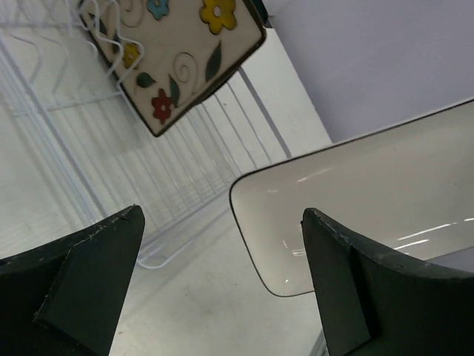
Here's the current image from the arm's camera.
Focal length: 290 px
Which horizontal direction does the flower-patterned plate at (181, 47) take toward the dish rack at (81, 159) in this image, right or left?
Left

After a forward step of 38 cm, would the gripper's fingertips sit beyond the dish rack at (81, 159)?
Yes

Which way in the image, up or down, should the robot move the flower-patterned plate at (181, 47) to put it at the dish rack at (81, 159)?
Down

